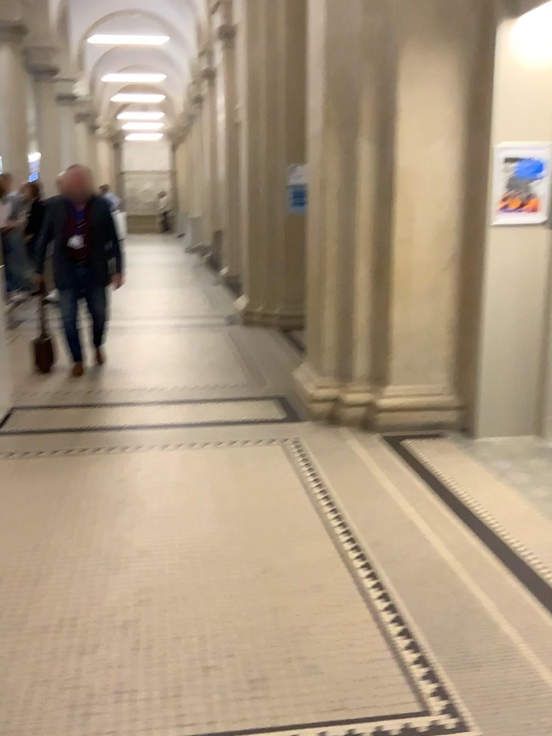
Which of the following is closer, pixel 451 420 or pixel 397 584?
pixel 397 584

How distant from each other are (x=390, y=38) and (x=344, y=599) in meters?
3.30

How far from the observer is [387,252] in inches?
188

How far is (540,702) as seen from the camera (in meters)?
2.22

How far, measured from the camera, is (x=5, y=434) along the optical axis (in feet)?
15.3

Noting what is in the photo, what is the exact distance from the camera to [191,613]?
2.69 metres

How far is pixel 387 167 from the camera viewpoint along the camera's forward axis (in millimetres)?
4648

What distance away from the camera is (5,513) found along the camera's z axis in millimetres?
3563

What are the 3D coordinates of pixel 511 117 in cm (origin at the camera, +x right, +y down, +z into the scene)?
(135, -144, 434)

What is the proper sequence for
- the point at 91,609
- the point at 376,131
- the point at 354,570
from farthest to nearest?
the point at 376,131, the point at 354,570, the point at 91,609

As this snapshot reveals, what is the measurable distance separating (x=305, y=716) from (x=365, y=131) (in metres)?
3.49

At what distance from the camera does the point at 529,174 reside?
4.31 m

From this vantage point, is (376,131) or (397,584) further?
(376,131)

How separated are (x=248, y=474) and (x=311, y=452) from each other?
49 cm

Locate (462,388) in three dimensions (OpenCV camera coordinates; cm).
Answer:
(117, 13, 478)

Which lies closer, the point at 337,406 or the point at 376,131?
the point at 376,131

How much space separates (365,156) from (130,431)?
223 centimetres

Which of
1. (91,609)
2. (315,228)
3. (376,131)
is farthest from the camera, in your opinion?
(315,228)

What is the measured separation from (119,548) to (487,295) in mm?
2604

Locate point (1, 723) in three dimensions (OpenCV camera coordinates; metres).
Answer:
(-0.77, 1.00, 2.13)

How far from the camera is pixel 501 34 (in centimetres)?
427

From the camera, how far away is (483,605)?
273 centimetres

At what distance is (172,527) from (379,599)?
1.04m
